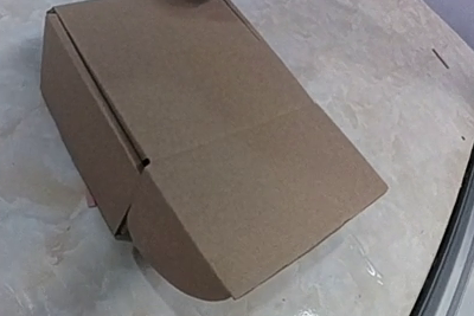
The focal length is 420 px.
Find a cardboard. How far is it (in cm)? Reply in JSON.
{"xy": [204, 152], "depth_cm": 16.9}
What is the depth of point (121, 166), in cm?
17.3
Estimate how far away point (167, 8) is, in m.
0.218
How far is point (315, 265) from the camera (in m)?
0.234
